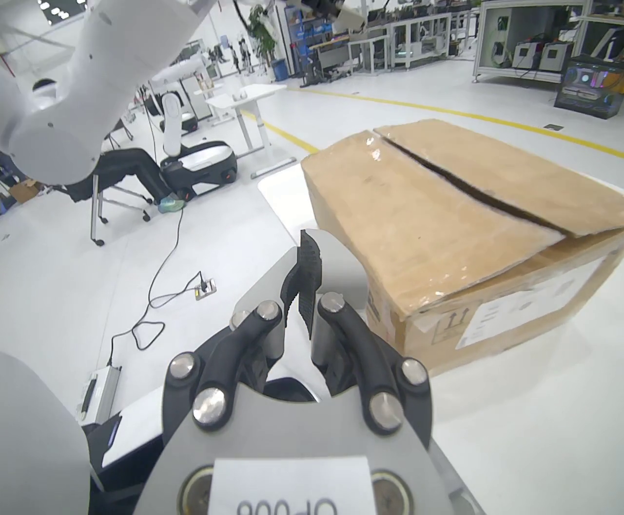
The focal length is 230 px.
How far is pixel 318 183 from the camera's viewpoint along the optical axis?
0.303 metres

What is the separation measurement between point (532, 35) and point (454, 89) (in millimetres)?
999

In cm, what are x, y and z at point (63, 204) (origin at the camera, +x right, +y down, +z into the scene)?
(-306.3, -53.7, 286.5)

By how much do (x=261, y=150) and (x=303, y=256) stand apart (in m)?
2.836

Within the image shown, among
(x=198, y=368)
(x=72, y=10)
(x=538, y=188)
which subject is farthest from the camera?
(x=72, y=10)

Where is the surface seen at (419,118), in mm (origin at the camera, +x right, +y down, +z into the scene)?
(1202, -1319, 2336)

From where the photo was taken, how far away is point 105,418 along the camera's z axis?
85.6 centimetres

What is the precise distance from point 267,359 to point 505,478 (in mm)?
294

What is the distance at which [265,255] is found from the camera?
1390 millimetres

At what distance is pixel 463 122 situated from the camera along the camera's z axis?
2.052 metres

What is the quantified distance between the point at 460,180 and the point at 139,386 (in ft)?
4.291

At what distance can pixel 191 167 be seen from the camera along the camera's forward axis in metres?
1.984

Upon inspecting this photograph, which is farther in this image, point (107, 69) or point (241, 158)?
point (241, 158)

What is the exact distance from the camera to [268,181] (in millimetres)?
731

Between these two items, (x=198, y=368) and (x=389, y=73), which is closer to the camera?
(x=198, y=368)

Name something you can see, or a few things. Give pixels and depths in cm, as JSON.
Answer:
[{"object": "box", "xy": [438, 204], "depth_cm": 21.8}]

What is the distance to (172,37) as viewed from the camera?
28.0cm

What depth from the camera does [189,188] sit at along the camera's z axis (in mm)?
2090
